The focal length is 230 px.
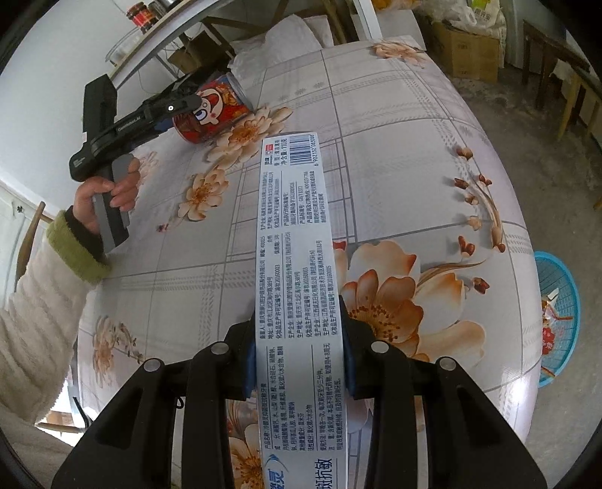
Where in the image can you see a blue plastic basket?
[561, 320]

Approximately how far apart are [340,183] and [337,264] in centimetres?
6.0

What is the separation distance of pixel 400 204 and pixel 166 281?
0.697ft

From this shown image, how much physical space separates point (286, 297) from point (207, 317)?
0.344ft

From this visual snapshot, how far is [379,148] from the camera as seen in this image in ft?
0.512

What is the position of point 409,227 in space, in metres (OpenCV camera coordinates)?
(0.066, -0.012, 0.126)

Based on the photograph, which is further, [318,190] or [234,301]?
[234,301]

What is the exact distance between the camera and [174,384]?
0.063m

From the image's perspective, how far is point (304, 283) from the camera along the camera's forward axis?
0.297ft

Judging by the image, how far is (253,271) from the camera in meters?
0.162

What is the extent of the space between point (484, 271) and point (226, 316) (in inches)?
6.67

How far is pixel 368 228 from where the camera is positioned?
0.137 m

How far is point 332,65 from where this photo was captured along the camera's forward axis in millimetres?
237

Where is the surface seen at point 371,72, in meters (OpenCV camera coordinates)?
(0.084, -0.202, 0.199)

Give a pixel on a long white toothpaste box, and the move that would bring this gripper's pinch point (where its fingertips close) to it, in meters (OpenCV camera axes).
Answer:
(294, 241), offset (-0.003, -0.040, -0.030)

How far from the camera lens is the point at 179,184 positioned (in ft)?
0.855

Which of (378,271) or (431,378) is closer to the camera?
(431,378)

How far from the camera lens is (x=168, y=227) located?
23.3cm

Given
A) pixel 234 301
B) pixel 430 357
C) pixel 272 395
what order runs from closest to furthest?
pixel 272 395 → pixel 430 357 → pixel 234 301
